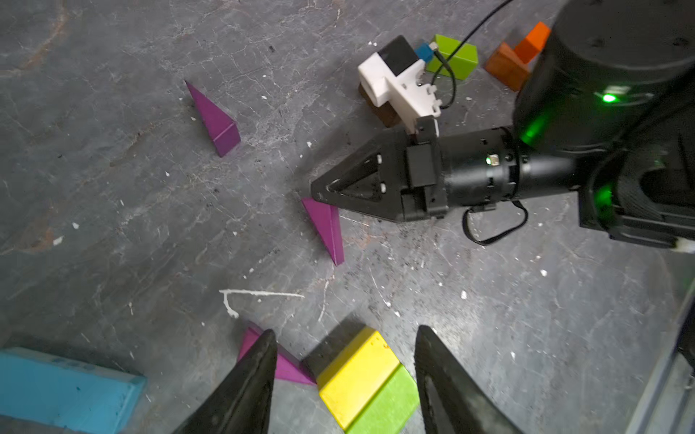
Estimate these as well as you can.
**Question:** Along the line the hand is pointing, how far ahead of the fingertips does the yellow-and-green block at 361,375 lie?
**Answer:** 46 millimetres

**Question:** How far is the yellow-and-green block at 361,375 laterally from where the fingertips are?
**Answer:** 11 millimetres right

**Question:** In the gripper's camera frame: up or down to point at the yellow-and-green block at 361,375?
**Answer:** Down

